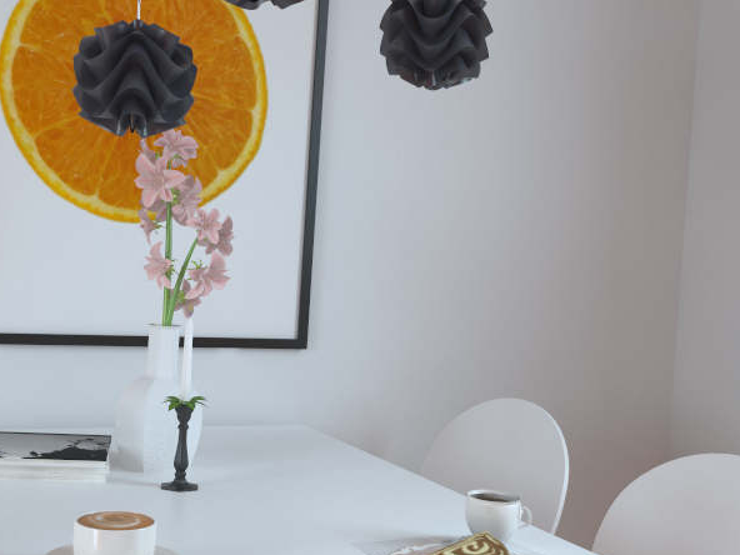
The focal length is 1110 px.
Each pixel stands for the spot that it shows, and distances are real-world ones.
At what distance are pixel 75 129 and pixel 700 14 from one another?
1633 millimetres

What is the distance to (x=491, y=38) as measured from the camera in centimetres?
258

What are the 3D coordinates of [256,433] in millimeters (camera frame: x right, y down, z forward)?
(-230, 316, 2241)

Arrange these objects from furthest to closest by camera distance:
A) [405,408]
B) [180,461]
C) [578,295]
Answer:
[578,295], [405,408], [180,461]

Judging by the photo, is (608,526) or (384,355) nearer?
(608,526)

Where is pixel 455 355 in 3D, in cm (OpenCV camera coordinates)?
(20, 18, 258)

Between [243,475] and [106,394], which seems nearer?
[243,475]

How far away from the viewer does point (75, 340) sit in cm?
216

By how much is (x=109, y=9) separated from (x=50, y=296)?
0.58 metres

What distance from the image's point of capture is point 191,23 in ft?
7.33

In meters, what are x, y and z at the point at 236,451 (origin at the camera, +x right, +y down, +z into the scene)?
(-0.25, 0.32, 2.03)

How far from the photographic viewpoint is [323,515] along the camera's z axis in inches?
63.6

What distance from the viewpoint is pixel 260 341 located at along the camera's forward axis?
7.67ft

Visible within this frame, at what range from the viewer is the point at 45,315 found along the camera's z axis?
213 cm

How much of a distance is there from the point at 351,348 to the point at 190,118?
2.03 feet

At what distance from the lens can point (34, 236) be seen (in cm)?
212

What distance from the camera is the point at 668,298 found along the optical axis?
2866 mm

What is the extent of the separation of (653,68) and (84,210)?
1.48m

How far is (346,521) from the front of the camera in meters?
1.59

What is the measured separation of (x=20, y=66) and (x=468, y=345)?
3.85 feet

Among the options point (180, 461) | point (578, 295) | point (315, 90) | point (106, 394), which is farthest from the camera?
point (578, 295)

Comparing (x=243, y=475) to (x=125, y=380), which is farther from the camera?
(x=125, y=380)

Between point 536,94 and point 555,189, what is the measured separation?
232 mm
